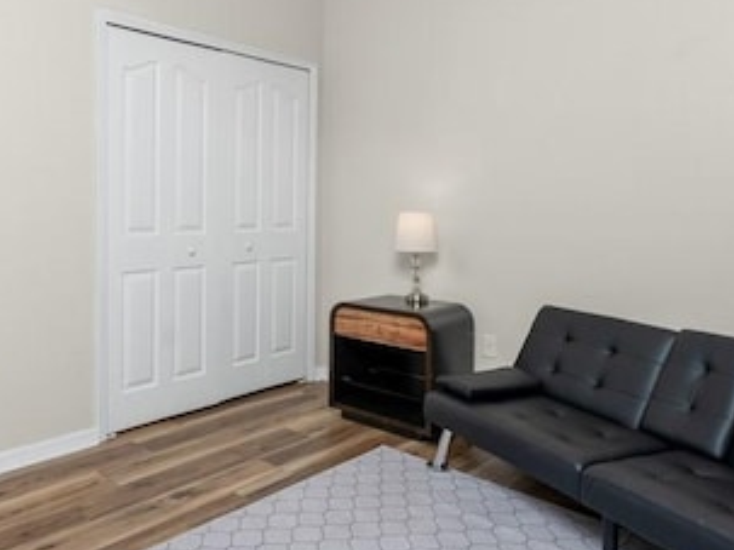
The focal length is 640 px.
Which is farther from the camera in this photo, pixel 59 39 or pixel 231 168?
pixel 231 168

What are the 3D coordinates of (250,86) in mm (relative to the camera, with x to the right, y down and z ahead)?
(-732, -1174, 3788)

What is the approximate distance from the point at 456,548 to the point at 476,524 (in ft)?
0.70

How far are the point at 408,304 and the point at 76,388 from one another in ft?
6.06

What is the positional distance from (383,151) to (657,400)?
2.04 meters

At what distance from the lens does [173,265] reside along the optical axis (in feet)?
11.3

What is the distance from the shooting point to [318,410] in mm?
3876

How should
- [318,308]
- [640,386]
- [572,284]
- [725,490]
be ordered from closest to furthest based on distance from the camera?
[725,490]
[640,386]
[572,284]
[318,308]

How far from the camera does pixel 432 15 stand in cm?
382

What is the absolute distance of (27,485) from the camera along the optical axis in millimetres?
2628

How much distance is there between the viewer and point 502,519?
2.75 meters

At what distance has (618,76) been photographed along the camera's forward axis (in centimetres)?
327

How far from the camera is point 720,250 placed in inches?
123

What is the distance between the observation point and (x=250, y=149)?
12.6 feet

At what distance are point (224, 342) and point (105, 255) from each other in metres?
1.02

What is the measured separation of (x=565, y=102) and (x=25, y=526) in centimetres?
313

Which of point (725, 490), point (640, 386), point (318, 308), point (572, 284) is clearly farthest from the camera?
point (318, 308)

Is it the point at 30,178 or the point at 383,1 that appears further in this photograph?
the point at 383,1

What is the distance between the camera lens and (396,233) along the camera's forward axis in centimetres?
389

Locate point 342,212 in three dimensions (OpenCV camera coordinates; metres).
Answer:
(-0.20, -0.44, 4.34)

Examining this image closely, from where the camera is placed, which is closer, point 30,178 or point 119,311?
point 30,178

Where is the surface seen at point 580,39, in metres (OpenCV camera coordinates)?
(1.03, -1.19, 3.35)

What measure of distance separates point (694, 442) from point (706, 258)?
0.86 metres
